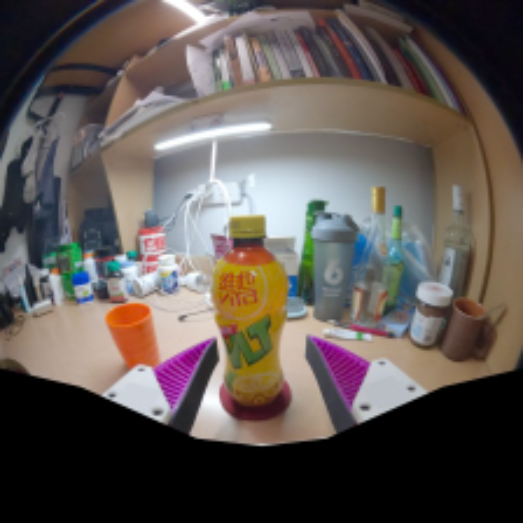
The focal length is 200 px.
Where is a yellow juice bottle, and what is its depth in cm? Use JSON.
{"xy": [250, 316], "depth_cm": 14.4}
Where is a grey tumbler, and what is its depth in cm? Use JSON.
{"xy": [335, 265], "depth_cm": 36.9}
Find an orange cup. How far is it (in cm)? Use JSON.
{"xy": [134, 332], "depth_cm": 20.9}
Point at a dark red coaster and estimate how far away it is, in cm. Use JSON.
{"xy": [257, 412], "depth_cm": 18.6}
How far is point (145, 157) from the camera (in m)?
0.590
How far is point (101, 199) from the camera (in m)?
0.733
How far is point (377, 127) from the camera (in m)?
0.366
